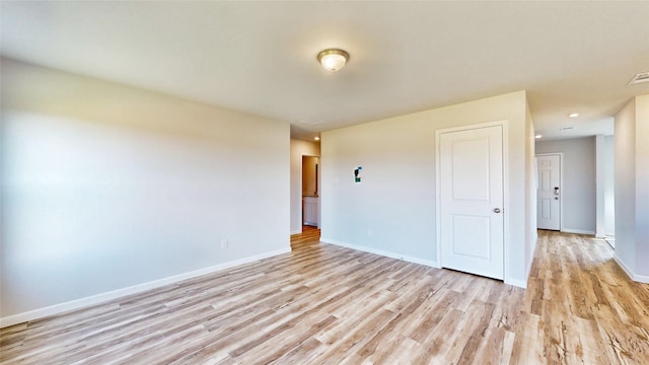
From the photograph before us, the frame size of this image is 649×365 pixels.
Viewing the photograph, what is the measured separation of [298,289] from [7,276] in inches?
109

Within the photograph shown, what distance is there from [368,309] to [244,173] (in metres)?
2.76

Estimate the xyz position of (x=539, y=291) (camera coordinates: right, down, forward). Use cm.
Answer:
(259, 131, 310)

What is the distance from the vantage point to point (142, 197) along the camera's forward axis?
3156mm

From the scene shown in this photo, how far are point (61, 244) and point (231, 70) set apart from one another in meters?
2.49

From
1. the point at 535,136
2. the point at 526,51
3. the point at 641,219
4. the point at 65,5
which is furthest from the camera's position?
the point at 535,136

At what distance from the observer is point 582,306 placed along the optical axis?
2709 mm

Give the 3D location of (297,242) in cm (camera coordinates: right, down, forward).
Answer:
(-59, 132, 563)

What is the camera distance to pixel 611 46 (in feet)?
7.00

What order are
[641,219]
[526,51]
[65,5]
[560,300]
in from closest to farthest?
[65,5], [526,51], [560,300], [641,219]

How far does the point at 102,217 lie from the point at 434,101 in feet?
14.3

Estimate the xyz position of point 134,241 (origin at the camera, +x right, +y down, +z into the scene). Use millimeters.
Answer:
(-2280, 711, 3088)

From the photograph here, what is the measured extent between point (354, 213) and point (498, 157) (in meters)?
2.63

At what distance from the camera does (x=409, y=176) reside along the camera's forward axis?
4.31 metres

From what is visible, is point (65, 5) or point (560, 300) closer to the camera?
point (65, 5)

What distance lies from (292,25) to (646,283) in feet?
17.1

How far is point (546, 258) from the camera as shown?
447cm

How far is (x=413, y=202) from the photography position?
4.26 metres

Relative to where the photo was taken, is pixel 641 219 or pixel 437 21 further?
pixel 641 219

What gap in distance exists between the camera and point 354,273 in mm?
3730

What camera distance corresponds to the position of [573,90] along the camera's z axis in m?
3.16

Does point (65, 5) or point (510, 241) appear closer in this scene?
point (65, 5)

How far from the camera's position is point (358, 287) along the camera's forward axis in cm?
323
